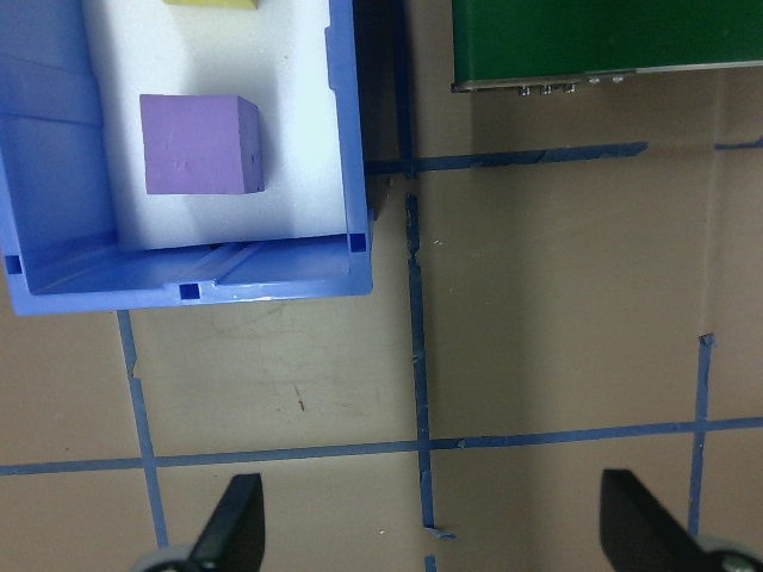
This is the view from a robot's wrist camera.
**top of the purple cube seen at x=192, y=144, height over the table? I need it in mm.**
95 mm.

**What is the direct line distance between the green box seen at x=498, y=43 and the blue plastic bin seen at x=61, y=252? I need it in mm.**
297 mm.

